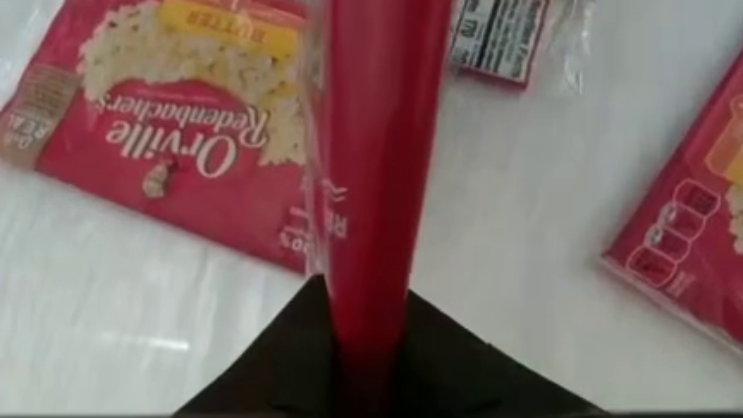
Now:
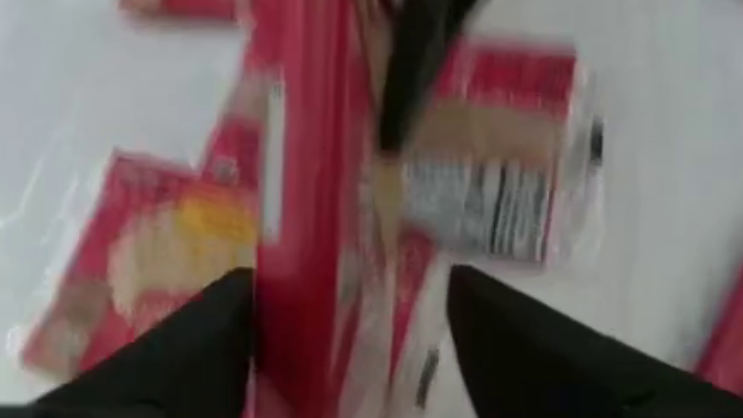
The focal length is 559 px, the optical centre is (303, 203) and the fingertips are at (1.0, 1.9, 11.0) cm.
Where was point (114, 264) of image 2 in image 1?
[85, 57]
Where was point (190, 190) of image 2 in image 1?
out of view
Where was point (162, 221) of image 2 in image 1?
[141, 16]
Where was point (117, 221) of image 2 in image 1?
[90, 15]
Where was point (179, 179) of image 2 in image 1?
out of view
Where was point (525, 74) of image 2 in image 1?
out of view
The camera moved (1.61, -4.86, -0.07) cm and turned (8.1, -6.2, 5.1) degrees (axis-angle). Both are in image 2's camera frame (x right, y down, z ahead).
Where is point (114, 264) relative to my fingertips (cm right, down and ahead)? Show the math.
Match in image 1: (85, 57)
Lens distortion: small
With the camera's turn undone = (85, 57) rotated by (-8.1, 6.2, -5.1) degrees = (148, 159)
Shift in y = 159 - 264 = -105 px
Pixels from centre = 159 - 203 = -44 px
Depth = (focal length · move down - pixels from centre · move ahead) / shift = (559 · (-4.86) - (-44) · (-0.07)) / (-105) = (-2716.74 - 3.08) / (-105) = -2719.82 / (-105) = 25.9 cm
Right of the camera = (x - centre x) · depth / focal length = (114 - 303) · 25.9 / 559 = -8.8 cm
Down from the camera = (y - centre y) · depth / focal length = (264 - 203) · 25.9 / 559 = 2.8 cm
Offset = (right, down, depth) - fingertips = (-8.8, 2.8, 25.9) - (1.0, 1.9, 11.0) = (-9.8, 0.9, 14.9) cm
Between the fingers? no
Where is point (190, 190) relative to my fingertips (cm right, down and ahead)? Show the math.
Match in image 1: out of view, so can't triangulate
Depth by eye ≈ 25.7 cm
Right of the camera = (x - centre x) · depth / focal length = (190 - 303) · 25.7 / 559 = -5.2 cm
Down from the camera = (y - centre y) · depth / focal length = (190 - 203) · 25.7 / 559 = -0.6 cm
Offset = (right, down, depth) - fingertips = (-5.2, -0.6, 25.7) - (1.0, 1.9, 11.0) = (-6.2, -2.5, 14.7) cm
Between the fingers? no
